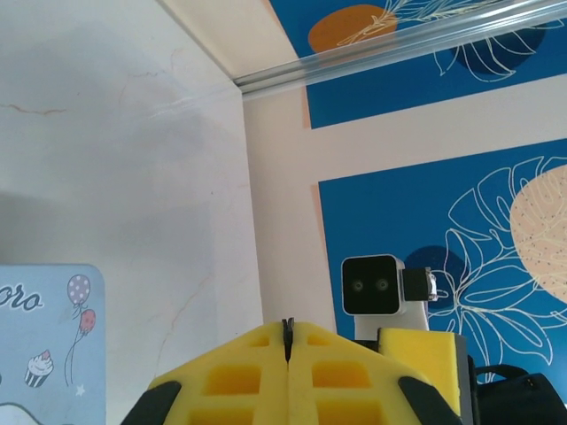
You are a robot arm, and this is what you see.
Which is farther from the spot the photo was taken from, pixel 539,341 or pixel 229,60? Answer: Pixel 229,60.
For this image, determine the depth of pixel 337,228. [metres] Answer: 0.673 meters.
Let me know the depth of pixel 343,36. [metres] Answer: 0.647 meters.
